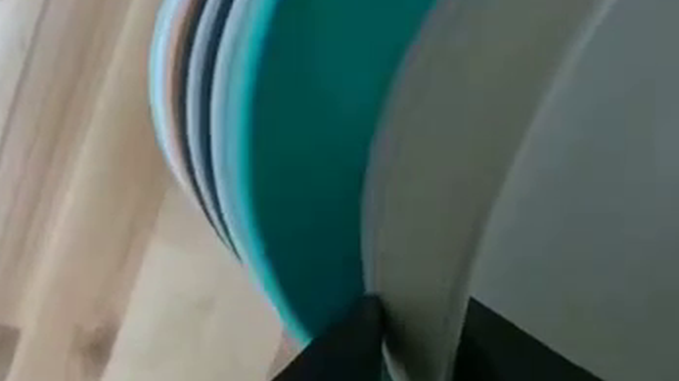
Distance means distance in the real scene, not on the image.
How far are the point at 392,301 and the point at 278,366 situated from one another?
0.917 feet

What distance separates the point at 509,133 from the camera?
0.079 meters

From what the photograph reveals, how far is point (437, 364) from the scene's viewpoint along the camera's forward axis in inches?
3.49

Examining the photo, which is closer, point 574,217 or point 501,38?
point 501,38

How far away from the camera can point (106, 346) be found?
0.324 meters

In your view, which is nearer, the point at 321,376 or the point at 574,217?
the point at 321,376

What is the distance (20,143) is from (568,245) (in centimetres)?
24.9

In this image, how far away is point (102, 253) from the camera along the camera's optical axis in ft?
1.027

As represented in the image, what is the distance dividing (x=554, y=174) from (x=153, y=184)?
0.752 feet

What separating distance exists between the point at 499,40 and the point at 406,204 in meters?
0.029

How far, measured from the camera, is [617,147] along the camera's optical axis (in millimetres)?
137

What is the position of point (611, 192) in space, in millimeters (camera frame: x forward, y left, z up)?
(140, -61, 0)

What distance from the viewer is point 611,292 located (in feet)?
0.472

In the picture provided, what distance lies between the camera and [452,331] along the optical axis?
0.087 meters

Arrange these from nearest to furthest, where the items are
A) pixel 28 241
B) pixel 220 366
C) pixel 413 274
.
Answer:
1. pixel 413 274
2. pixel 28 241
3. pixel 220 366

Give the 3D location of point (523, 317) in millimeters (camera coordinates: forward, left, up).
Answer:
(134, -39, -27)

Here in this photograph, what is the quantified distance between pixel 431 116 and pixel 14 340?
283 mm

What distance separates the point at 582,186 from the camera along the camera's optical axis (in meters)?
0.136

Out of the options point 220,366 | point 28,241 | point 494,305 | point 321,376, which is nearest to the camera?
point 321,376

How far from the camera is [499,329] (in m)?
0.088

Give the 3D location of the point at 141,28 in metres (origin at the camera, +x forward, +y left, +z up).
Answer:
(0.298, 0.092, 0.075)

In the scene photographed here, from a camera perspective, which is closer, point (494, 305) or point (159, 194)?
point (494, 305)

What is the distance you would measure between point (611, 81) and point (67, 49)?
242 millimetres
